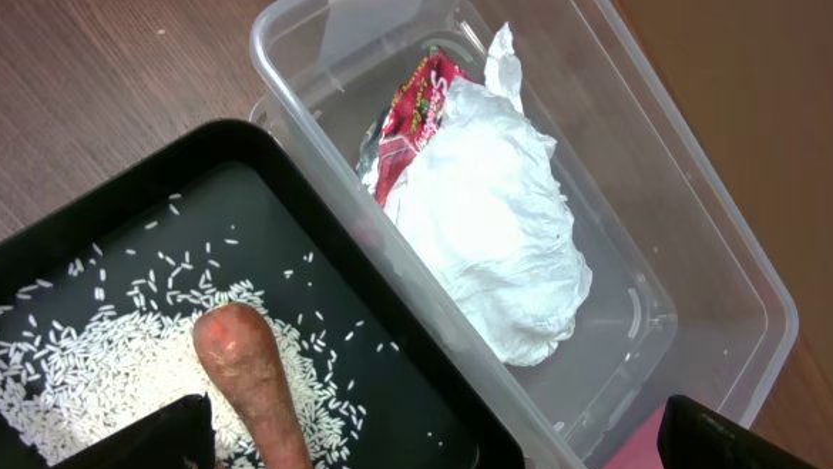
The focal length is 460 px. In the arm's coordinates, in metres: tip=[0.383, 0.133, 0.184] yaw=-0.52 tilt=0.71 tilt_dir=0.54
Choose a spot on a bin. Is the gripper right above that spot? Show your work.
Bin: at (687, 327)
Where the gripper would land: (308, 356)
Offset right in the picture ≈ 0.285 m
Offset up in the picture ≈ 0.019 m
Picture right, in the arm's axes = (cos(yaw), sin(yaw)) = (cos(-0.52), sin(-0.52)) = (0.868, -0.497)
Picture up, in the arm's axes = (-sin(yaw), cos(yaw)) = (0.497, 0.868)
Move = offset right · picture right + offset up · picture up = 0.285 · (0.868, -0.497) + 0.019 · (0.497, 0.868) = (0.257, -0.125) m
Target = tip + move = (0.383, 0.133) + (0.257, -0.125) = (0.640, 0.008) m
Distance to move = √(0.257² + (-0.125)²) = 0.286 m
Lined up (within 0.02 m)? 0.286 ≥ 0.02, so no
